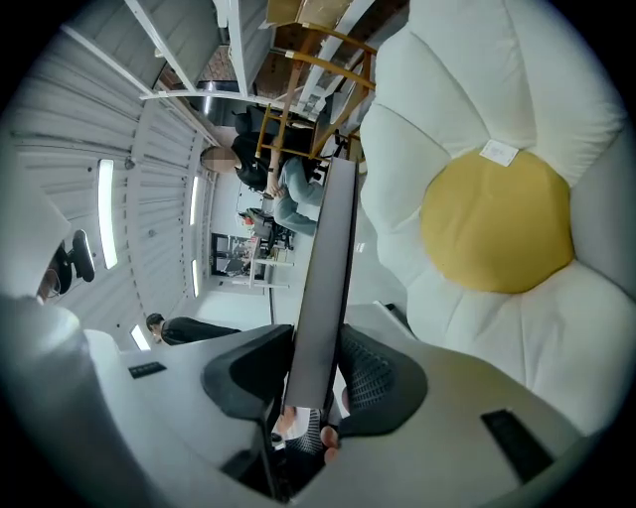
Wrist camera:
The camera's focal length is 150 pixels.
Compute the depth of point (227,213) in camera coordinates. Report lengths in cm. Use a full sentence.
In camera coordinates, point (227,213) has a depth of 482.4 cm.

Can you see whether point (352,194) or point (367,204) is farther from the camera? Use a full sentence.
Between point (352,194) and point (367,204), the greater distance from the camera belongs to point (367,204).

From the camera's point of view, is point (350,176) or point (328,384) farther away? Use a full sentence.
Of the pair point (328,384) and point (350,176), the one farther out is point (350,176).

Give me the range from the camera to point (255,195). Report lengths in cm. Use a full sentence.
The z-distance from the camera to point (255,195) is 483.5 cm.

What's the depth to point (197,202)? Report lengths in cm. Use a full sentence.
From the look of it, point (197,202) is 359.5 cm from the camera.

